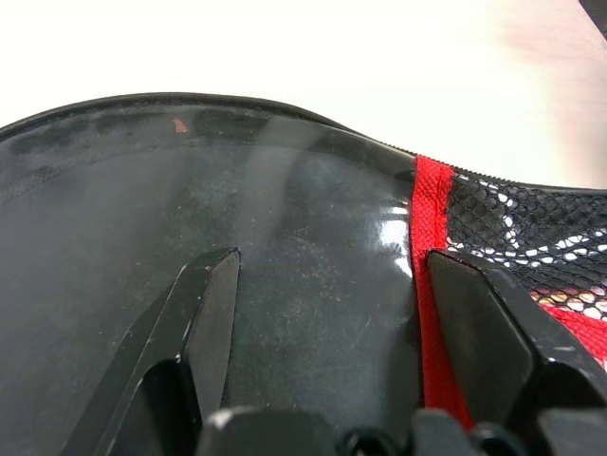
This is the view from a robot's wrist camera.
**Question:** In this picture, how far from the camera is the surface at column 73, row 262? Report lengths in inches. Tell me briefly.
**Answer:** 4.3 inches.

**Question:** Find the distance between the surface at column 130, row 236 and the camera. Report lengths in inches. Tell me briefly.
**Answer:** Approximately 4.4 inches.

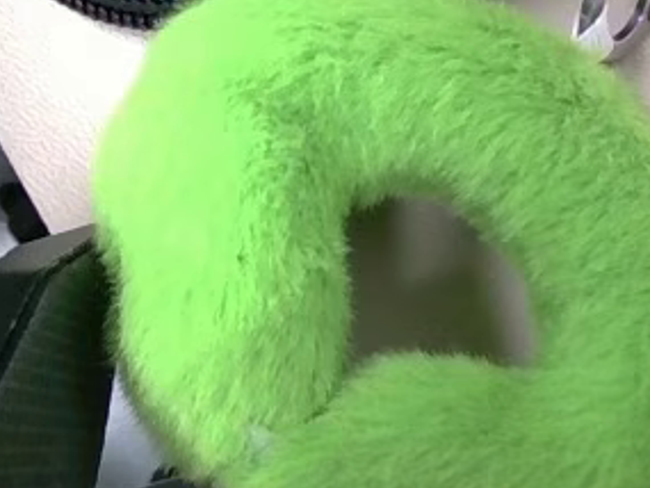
**Question:** In this picture, how far from the camera is the surface at column 236, row 87? Report lengths in inches. Tell me briefly.
**Answer:** 3.4 inches.

**Question:** Find the distance between the surface at column 124, row 334 and the camera. Report lengths in inches. Tell me briefly.
**Answer:** Approximately 3.4 inches.

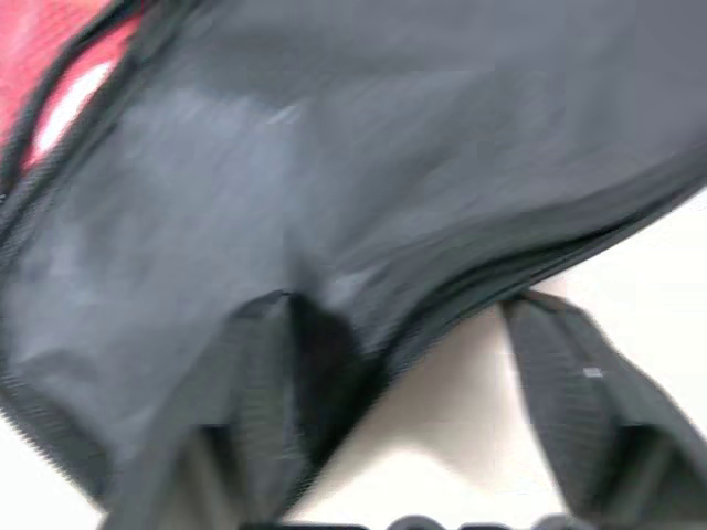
**Question:** In this picture, how far from the camera is the surface at column 228, row 361? Report lengths in inches. Tell me briefly.
**Answer:** 3.0 inches.

**Question:** Find the distance between the surface at column 72, row 36 and the camera. Report lengths in inches. Tell me briefly.
**Answer:** Approximately 5.3 inches.

